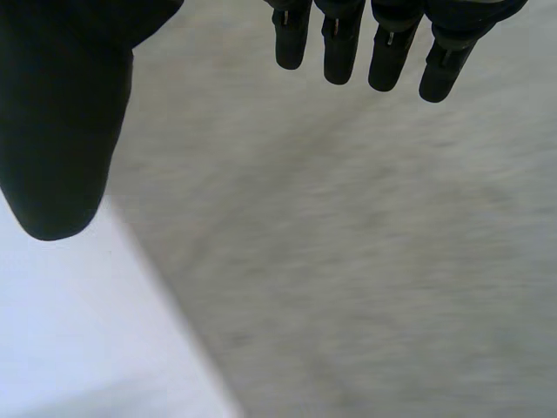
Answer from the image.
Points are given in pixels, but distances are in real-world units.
1. How far does the spot at pixel (371, 379) sit from the spot at pixel (158, 340)?
13.5 in
2. Depth of the spot at pixel (201, 263) from the viewer?
25.8 in
3. Based on this photo, what's the distance between the spot at pixel (318, 396) and the spot at pixel (174, 289)?
12.5 in
4. Compute the norm of the vector from the spot at pixel (300, 306) to the spot at pixel (302, 147).
11.6 in
5. please estimate depth for the spot at pixel (300, 306)
23.4 in
6. Is the separation between the spot at pixel (174, 289) and the camera under 20 in?
no
